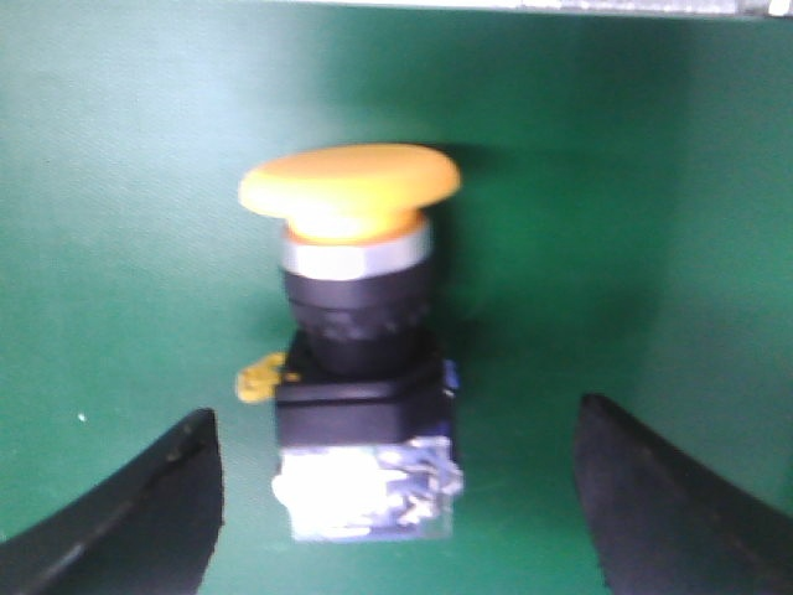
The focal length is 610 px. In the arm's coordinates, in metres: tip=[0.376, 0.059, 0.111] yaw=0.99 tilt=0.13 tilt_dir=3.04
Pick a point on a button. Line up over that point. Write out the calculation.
Button: at (361, 336)
Spot straight below the gripper: (409, 439)
Error right in the image: about -0.009 m
Error up in the image: about 0.021 m
Image right, in the arm's axes = (cos(yaw), sin(yaw)) = (cos(0.99), sin(0.99)) = (0.549, 0.836)
Image up, in the arm's axes = (-sin(yaw), cos(yaw)) = (-0.836, 0.549)
Move = error right * image right + error up * image up = -0.009 * (0.549, 0.836) + 0.021 * (-0.836, 0.549) = (-0.022, 0.004) m
New position = tip + move = (0.376, 0.059) + (-0.022, 0.004) = (0.354, 0.063) m
Distance to move = sqrt((-0.022)^2 + 0.004^2) = 0.022 m
Lined up before moving (within 0.02 m)? 0.022 >= 0.02, so no
